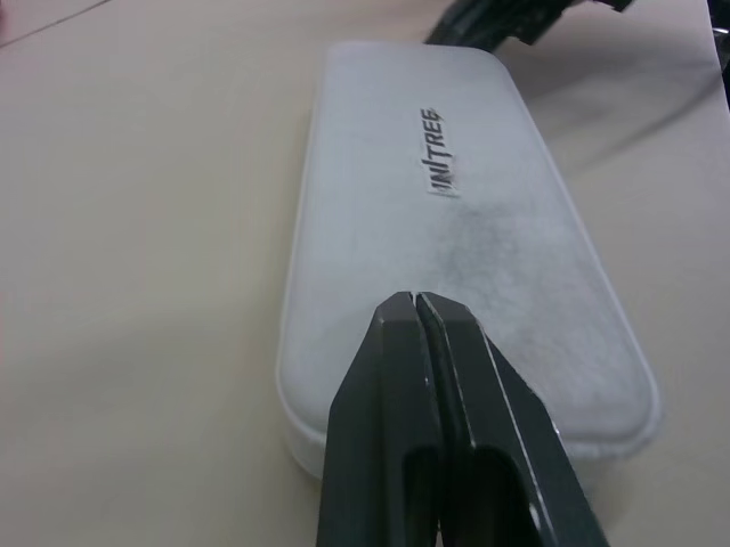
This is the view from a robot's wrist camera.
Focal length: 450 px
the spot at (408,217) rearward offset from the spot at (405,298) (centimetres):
3.7
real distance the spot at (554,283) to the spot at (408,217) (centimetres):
4.1
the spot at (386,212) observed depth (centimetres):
12.4
